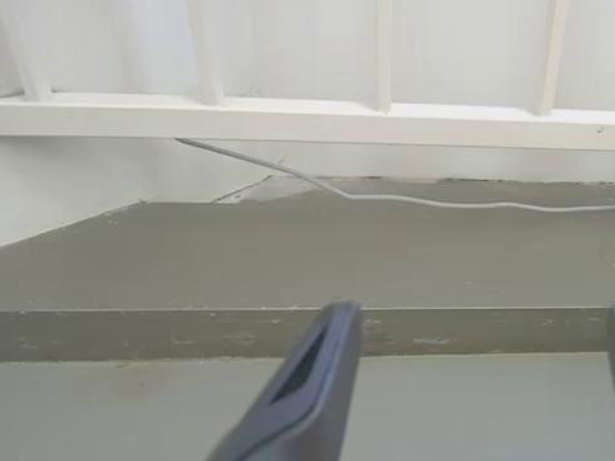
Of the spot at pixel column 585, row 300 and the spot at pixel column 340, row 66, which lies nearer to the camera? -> spot at pixel column 585, row 300
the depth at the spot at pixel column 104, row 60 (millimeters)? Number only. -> 837
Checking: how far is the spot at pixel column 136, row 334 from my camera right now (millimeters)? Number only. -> 752
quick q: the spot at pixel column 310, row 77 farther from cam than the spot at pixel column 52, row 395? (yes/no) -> yes
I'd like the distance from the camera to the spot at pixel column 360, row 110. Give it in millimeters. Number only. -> 729
